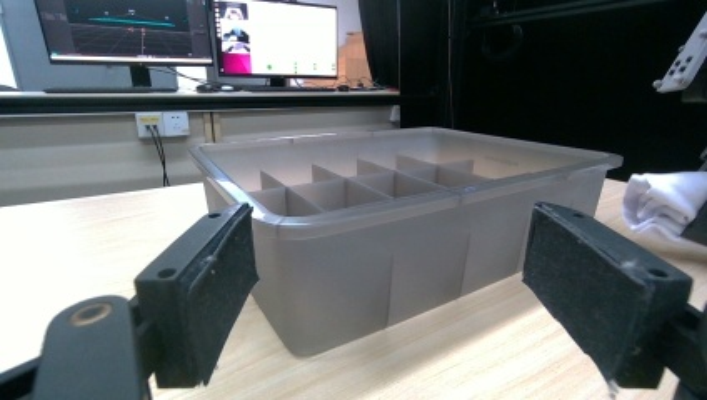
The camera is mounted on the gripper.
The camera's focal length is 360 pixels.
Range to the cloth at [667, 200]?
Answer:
268 mm
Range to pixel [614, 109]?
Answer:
1010 mm
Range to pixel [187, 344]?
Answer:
66 mm
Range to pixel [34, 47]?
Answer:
1685 mm
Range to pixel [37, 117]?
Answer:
1067 mm
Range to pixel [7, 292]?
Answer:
243 mm
